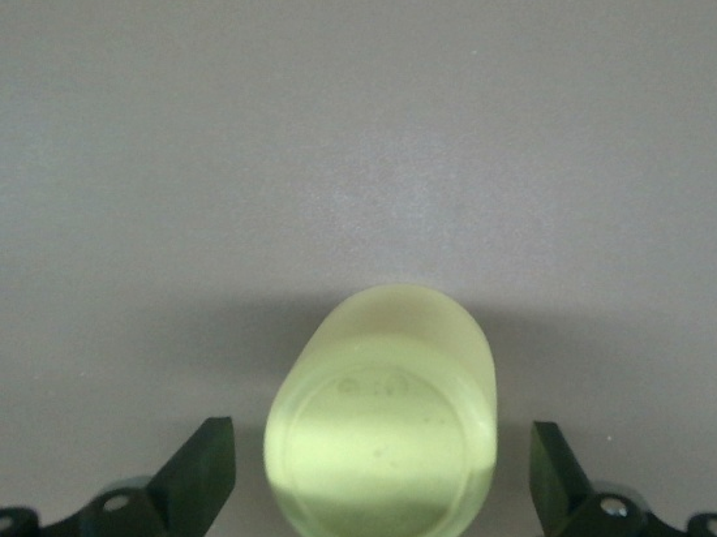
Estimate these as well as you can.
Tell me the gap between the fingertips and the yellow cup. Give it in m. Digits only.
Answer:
0.049
